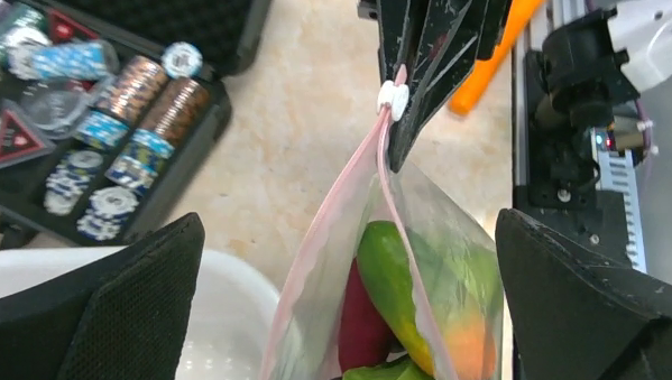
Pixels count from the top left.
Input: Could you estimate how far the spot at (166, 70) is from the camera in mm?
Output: roughly 503 mm
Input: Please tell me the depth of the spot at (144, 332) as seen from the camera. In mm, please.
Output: roughly 108 mm
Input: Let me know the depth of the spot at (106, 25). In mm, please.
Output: roughly 524 mm
